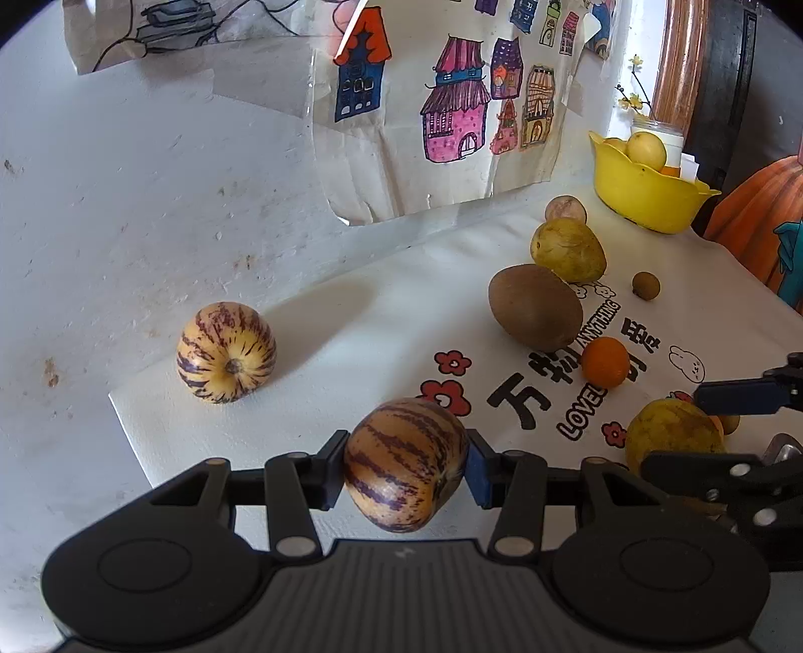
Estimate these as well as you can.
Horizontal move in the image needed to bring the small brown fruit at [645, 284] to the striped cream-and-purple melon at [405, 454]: left.
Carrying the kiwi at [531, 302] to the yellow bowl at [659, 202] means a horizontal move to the right in the frame.
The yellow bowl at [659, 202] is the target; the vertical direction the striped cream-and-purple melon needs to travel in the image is up.
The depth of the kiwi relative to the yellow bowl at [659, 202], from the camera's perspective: closer.
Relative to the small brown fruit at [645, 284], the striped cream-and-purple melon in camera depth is closer.
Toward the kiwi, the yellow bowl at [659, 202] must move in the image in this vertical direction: down.
